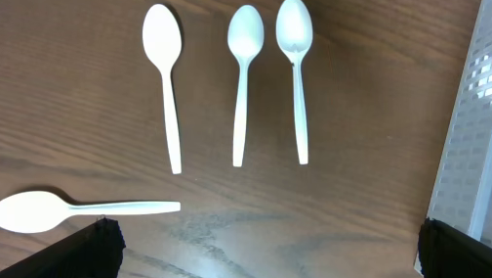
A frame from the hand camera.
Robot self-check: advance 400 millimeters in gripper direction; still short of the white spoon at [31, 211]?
No
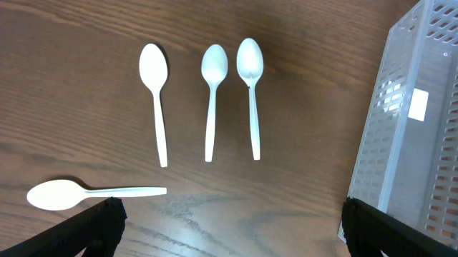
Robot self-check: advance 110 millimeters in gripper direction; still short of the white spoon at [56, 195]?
Yes
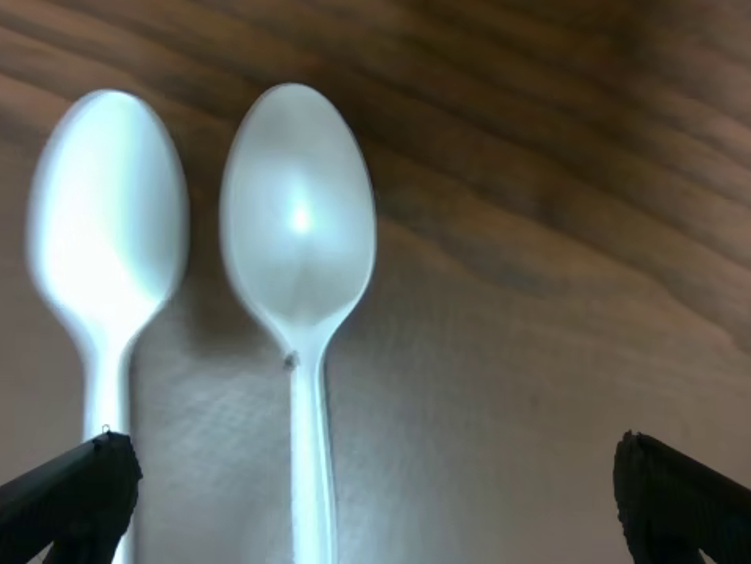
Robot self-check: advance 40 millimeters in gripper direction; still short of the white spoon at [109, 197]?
Yes
